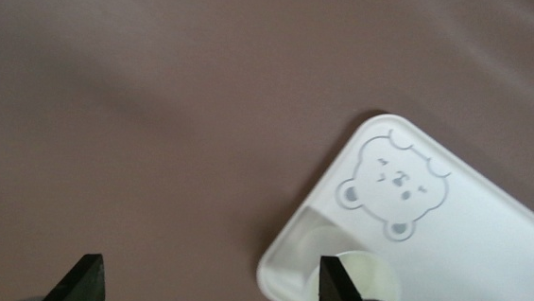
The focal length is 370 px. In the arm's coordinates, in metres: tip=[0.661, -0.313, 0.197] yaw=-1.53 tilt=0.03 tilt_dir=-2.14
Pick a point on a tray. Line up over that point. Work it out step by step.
Tray: pixel (458, 227)
Spot straight below the gripper: (218, 178)
Gap right in the image ≈ 0.243 m
Gap up in the image ≈ -0.058 m
Image right, in the arm's axes = (cos(yaw), sin(yaw)) = (cos(-1.53), sin(-1.53)) = (0.041, -0.999)
Image up, in the arm's axes = (-sin(yaw), cos(yaw)) = (0.999, 0.041)
Move = gap right · image right + gap up · image up = 0.243 · (0.041, -0.999) + (-0.058) · (0.999, 0.041) = (-0.048, -0.245) m
New position = tip + move = (0.661, -0.313) + (-0.048, -0.245) = (0.613, -0.558) m
Distance to move = √((-0.048)² + (-0.245)²) = 0.250 m
Lined up already (within 0.02 m)? 0.250 ≥ 0.02, so no
